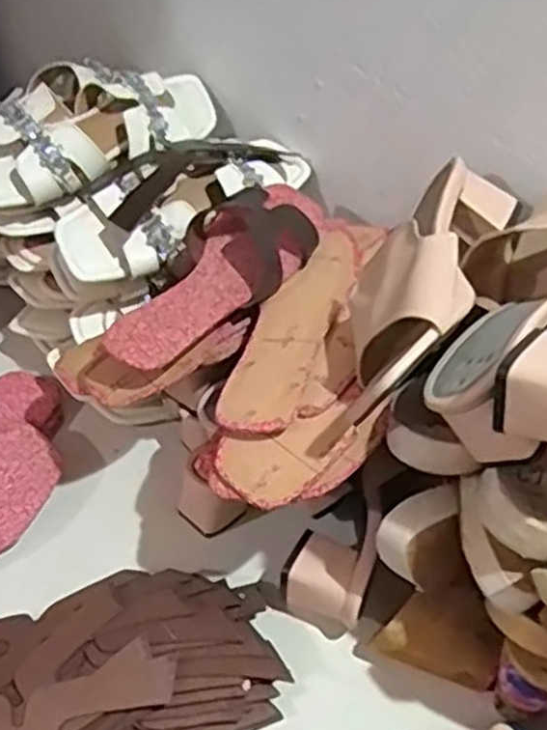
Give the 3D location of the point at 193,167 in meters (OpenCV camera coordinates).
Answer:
(-0.072, -0.171, 0.693)

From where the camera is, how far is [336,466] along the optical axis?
20.43 inches

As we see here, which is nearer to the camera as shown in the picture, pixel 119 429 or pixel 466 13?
pixel 466 13

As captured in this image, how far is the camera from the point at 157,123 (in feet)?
2.43

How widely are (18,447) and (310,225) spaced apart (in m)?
0.32

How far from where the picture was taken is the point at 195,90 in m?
0.80

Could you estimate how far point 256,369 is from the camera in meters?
0.56

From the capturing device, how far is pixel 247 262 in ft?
2.06

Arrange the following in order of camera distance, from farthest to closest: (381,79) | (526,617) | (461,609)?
(381,79)
(461,609)
(526,617)

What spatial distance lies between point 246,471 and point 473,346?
0.16 meters

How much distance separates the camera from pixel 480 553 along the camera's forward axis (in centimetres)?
49.5

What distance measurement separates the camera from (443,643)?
57.4cm

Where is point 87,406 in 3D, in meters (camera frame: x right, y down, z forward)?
(-0.182, 0.040, 0.740)

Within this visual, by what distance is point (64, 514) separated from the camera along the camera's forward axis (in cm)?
66.0

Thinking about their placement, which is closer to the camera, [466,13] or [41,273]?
[466,13]

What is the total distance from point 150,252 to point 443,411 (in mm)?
301

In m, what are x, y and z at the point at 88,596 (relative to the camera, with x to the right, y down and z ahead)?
(-0.148, 0.184, 0.588)

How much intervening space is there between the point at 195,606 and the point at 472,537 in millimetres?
205

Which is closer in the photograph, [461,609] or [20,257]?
[461,609]

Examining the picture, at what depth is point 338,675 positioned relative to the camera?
0.58 meters

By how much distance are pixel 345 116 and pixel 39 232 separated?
0.30 metres

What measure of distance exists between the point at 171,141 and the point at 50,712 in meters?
0.51

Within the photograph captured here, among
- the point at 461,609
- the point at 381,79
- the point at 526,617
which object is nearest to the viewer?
the point at 526,617
